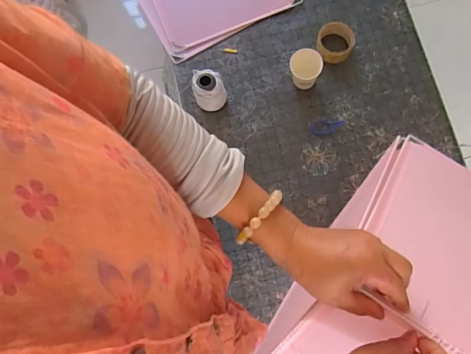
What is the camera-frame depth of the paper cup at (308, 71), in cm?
88.5
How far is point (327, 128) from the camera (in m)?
0.906
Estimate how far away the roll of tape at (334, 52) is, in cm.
92.6
